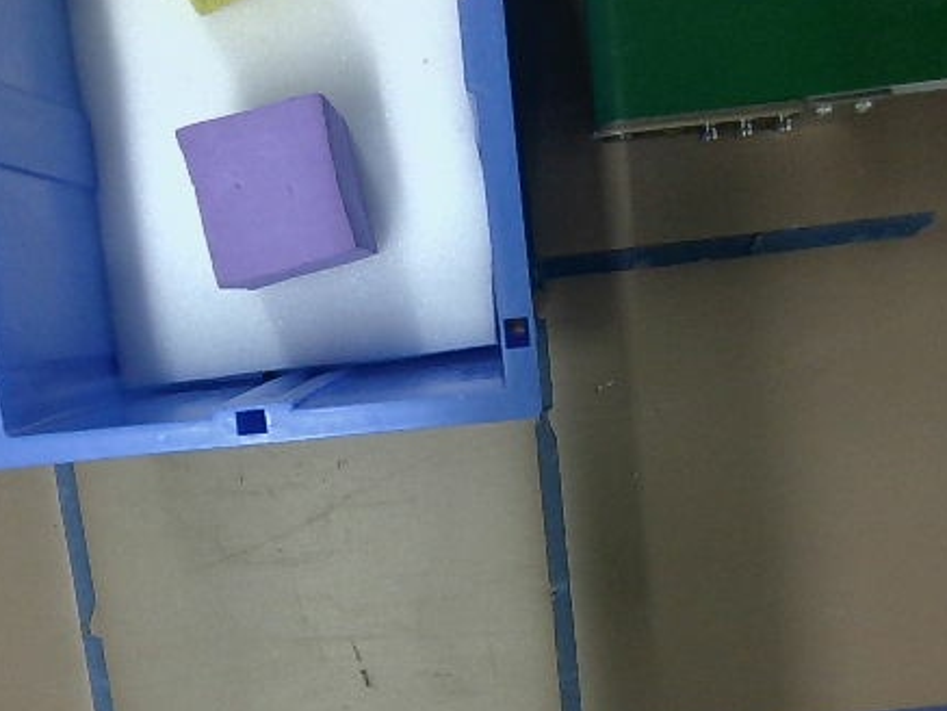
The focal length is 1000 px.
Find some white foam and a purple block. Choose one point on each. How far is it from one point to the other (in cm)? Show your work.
White foam: pixel (358, 31), depth: about 42.6 cm
Purple block: pixel (271, 167), depth: about 39.0 cm
Difference across the image: about 7.5 cm
Depth difference = 42.6 - 39.0 = 3.6 cm
Total distance = sqrt(difference across the image^2 + depth difference^2) = sqrt(7.5^2 + 3.6^2) = 8.3 cm
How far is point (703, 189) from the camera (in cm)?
45.3
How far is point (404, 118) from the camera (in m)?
0.430
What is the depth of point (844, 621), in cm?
48.1
